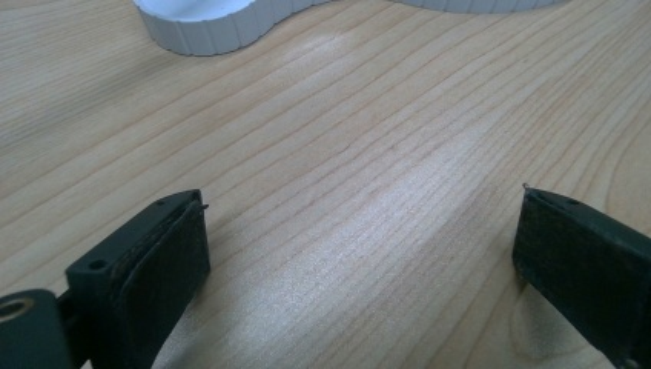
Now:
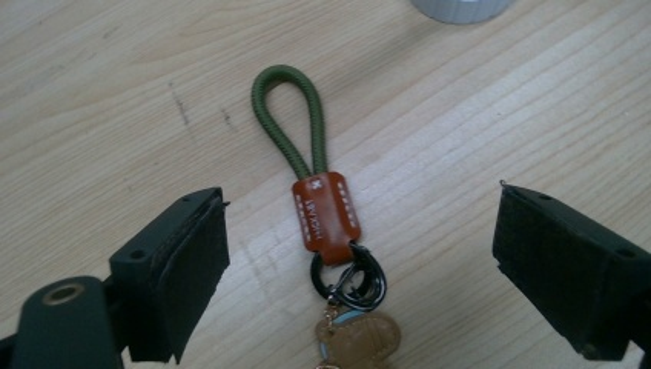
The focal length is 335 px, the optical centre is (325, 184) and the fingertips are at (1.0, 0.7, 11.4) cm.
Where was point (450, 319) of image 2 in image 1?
out of view
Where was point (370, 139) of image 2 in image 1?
[41, 206]
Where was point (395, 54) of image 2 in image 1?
[113, 92]
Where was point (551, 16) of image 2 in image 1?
[311, 45]
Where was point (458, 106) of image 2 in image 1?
[183, 151]
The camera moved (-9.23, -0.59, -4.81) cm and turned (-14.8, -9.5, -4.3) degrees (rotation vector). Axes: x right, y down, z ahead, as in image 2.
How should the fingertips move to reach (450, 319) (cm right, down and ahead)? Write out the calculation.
Same point in image 1: out of view, so can't triangulate
Estimated depth ≈ 14.1 cm
Right of the camera = (x − centre x) × depth ÷ focal length = (450 − 325) × 14.1 ÷ 335 = 5.3 cm
Down from the camera = (y − centre y) × depth ÷ focal length = (319 − 184) × 14.1 ÷ 335 = 5.7 cm
From the fingertips = (right, down, depth) − fingertips = (5.3, 5.7, 14.1) − (1.0, 0.7, 11.4) = (4.3, 5.0, 2.7) cm
Would the fingertips close on that exact spot? no
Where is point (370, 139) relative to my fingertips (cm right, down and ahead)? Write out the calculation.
Same point in image 1: (41, 206)
Lens distortion: small
Corrected for the turn = (41, 206) rotated by (14.8, 9.5, 4.3) degrees = (123, 103)
Shift in x = 123 − 370 = -247 px
Pixels from centre = 123 − 325 = -202 px
Depth = (focal length × move right − pixels from centre × move ahead) ÷ shift = (335 × (-9.23) − (-202) × (-4.81)) ÷ (-247) = (-3092.05 − 971.62) ÷ (-247) = -4063.67 ÷ (-247) = 16.5 cm
Right of the camera = (x − centre x) × depth ÷ focal length = (370 − 325) × 16.5 ÷ 335 = 2.2 cm
Down from the camera = (y − centre y) × depth ÷ focal length = (139 − 184) × 16.5 ÷ 335 = -2.2 cm
From the fingertips = (right, down, depth) − fingertips = (2.2, -2.2, 16.5) − (1.0, 0.7, 11.4) = (1.2, -2.9, 5.1) cm
Would the fingertips close on that exact spot? no
